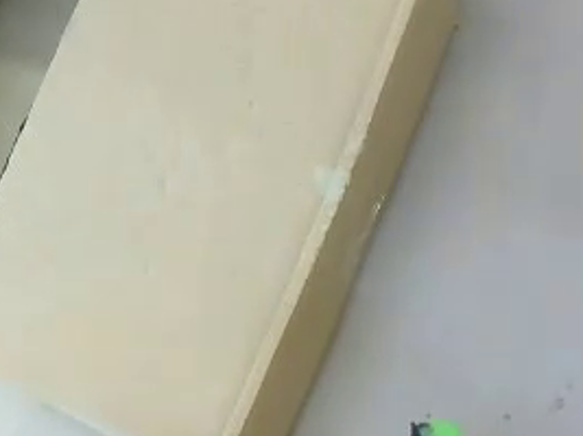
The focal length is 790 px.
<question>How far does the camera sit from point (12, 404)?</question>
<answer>about 12.5 in</answer>
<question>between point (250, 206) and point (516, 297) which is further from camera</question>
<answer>point (516, 297)</answer>
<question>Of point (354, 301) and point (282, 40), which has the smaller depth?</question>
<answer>point (282, 40)</answer>
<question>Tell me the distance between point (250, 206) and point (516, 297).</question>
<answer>about 6.2 in</answer>
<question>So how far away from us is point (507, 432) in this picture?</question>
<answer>about 14.3 in</answer>
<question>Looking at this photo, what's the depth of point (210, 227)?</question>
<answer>about 11.5 in</answer>
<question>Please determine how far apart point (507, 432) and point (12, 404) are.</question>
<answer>about 9.1 in</answer>
